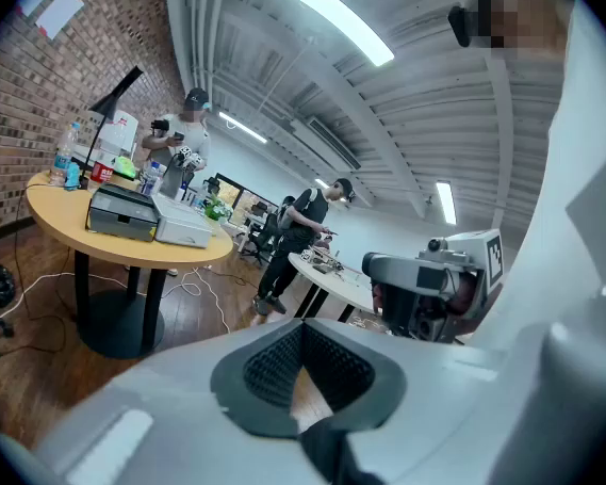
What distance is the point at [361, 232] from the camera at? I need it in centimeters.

About 486.3 centimeters from the camera.

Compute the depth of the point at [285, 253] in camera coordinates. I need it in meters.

1.650 meters, roughly.

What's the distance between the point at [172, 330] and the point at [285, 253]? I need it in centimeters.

Around 119.5 centimeters, point to point.

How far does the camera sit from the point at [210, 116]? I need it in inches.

Estimated at 122.1 inches.

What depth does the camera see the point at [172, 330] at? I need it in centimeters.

It's roughly 83.2 centimeters from the lens.

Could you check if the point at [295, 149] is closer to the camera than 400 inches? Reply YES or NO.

YES

